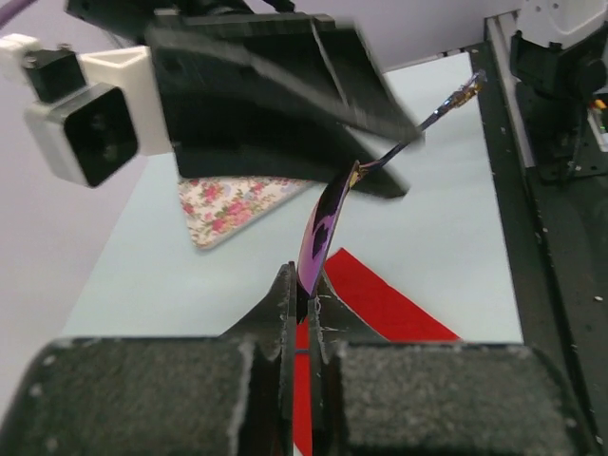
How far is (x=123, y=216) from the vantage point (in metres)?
0.757

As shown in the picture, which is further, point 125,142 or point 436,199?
point 436,199

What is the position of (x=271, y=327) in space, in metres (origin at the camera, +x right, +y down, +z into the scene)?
(-0.008, 0.022, 0.086)

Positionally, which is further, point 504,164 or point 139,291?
point 139,291

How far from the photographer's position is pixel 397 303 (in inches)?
17.20

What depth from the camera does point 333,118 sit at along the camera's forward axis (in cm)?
15.9

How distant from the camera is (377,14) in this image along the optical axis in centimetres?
70.0

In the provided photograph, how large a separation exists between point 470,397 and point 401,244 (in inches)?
18.31

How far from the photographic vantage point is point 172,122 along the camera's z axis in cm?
18.5

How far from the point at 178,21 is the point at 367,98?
94 millimetres

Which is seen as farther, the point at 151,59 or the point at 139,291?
the point at 139,291

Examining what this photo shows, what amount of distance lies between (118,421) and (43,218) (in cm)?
73.3

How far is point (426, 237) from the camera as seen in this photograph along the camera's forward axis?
476 mm

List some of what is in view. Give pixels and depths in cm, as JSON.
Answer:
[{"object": "napkin", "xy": [385, 304], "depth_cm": 44.2}, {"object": "spoon", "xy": [323, 223], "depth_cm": 11.5}]

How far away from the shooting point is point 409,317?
1.384ft

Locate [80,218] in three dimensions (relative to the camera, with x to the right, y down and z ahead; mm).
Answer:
(-423, -22, 685)

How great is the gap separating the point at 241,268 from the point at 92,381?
53.7 cm

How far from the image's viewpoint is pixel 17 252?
57.9cm
